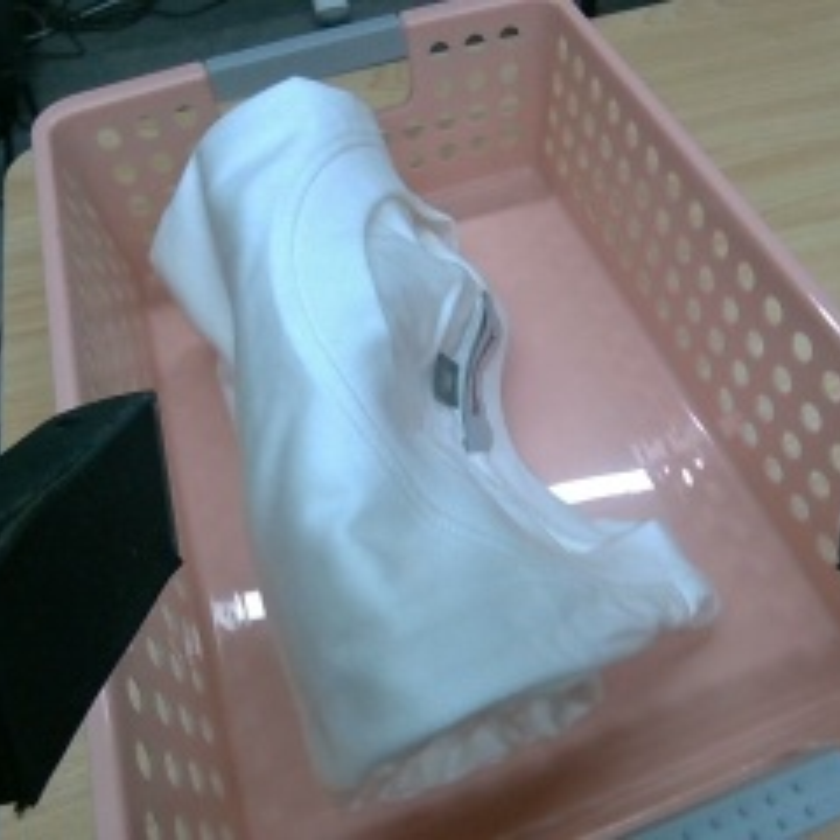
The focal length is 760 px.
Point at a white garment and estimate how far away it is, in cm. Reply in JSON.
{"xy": [460, 600], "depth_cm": 16.4}
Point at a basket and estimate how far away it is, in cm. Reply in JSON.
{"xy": [691, 376], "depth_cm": 28.3}
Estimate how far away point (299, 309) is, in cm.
19.6
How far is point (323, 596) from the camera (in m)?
0.17
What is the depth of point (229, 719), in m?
0.24
